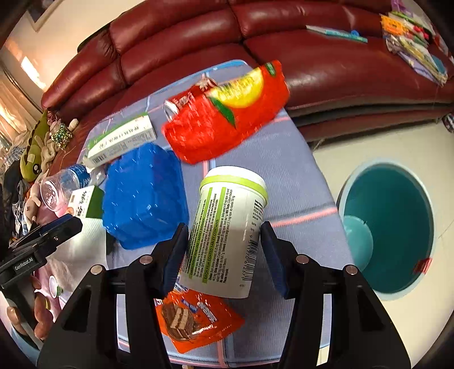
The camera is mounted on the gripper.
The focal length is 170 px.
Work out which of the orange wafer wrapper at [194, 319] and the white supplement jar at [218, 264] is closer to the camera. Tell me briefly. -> The white supplement jar, it seems.
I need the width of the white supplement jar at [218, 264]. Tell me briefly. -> About 4.3cm.
